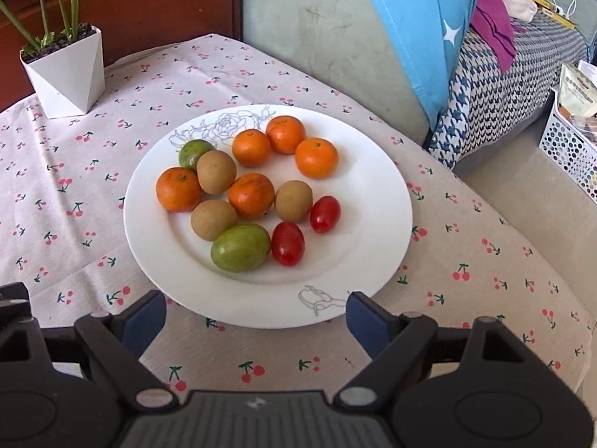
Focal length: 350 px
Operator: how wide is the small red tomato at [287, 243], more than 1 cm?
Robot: yes
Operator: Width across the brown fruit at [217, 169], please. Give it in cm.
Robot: 2.6 cm
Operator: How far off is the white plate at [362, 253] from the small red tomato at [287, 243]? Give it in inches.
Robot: 2.0 in
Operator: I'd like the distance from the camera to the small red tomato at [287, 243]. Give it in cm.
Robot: 20.7 cm
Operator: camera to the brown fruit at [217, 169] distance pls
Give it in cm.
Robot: 22.6 cm
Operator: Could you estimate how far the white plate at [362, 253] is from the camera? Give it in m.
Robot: 0.215 m
